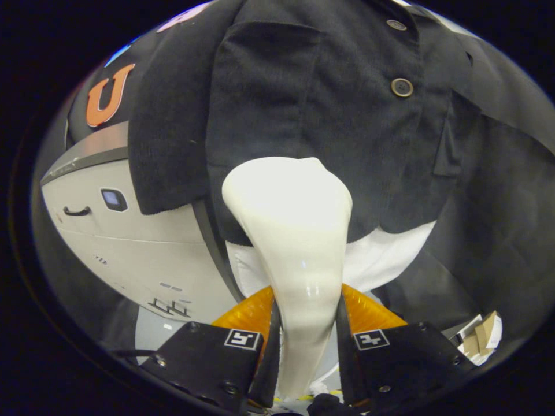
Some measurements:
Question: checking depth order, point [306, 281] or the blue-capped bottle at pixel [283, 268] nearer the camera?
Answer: I'd need a view that shows the blue-capped bottle, and this one doesn't.

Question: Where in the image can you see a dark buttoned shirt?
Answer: [313, 110]

